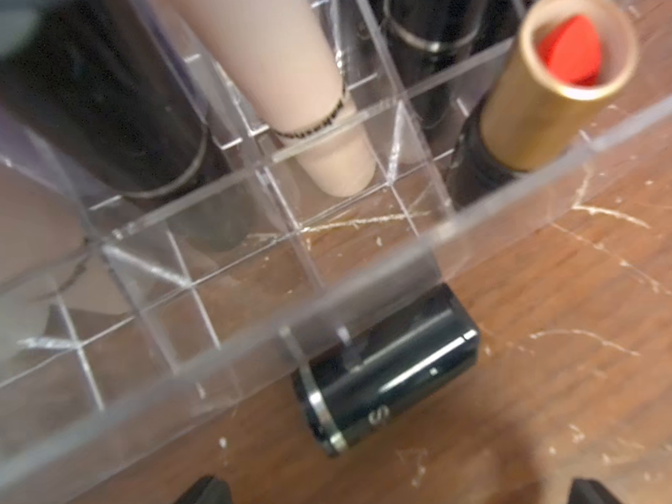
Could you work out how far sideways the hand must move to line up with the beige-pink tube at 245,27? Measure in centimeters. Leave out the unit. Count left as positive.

2.4

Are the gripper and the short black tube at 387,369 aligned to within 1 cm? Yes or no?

No

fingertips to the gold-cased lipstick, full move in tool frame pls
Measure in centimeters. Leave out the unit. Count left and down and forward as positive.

-2.3, -7.5, 0.6

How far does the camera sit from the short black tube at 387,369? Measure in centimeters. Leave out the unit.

9.6

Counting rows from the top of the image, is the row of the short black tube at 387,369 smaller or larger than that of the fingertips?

Smaller

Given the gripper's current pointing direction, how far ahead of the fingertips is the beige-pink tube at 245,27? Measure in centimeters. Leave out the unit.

1.3

